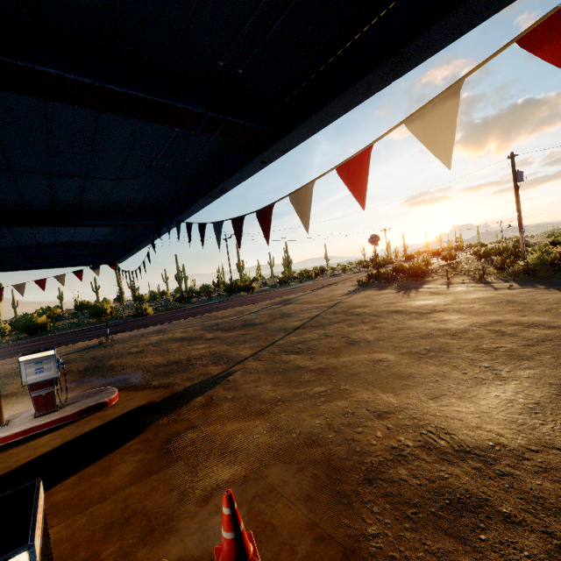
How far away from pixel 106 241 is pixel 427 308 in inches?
506

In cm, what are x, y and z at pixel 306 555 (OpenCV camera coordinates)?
(26, 275, 281)

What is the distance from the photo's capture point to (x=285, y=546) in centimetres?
293

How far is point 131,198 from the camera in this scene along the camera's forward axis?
438 centimetres

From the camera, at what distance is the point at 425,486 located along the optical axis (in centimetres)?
345

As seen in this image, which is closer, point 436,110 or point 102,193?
point 436,110

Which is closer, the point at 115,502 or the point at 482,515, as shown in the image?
the point at 482,515

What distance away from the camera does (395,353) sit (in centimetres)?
821

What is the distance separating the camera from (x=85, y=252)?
25.1 feet

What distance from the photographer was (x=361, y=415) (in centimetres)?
523

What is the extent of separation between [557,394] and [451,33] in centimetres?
622

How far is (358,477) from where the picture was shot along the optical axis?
3.78 m

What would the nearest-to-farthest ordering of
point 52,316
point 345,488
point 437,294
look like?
point 345,488, point 437,294, point 52,316

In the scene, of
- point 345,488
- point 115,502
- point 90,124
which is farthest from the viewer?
point 115,502

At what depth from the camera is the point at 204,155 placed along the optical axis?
3264mm

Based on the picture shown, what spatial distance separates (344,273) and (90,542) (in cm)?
5147

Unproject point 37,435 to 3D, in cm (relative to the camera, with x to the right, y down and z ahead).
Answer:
(-541, 344, 624)

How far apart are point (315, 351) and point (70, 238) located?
7.54 metres

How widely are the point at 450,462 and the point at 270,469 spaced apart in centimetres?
249

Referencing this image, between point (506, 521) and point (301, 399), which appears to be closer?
point (506, 521)

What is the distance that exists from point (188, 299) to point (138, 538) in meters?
33.8

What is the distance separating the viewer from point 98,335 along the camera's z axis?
17.8 meters

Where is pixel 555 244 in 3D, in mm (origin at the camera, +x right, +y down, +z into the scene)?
(35850, -4746, 36594)
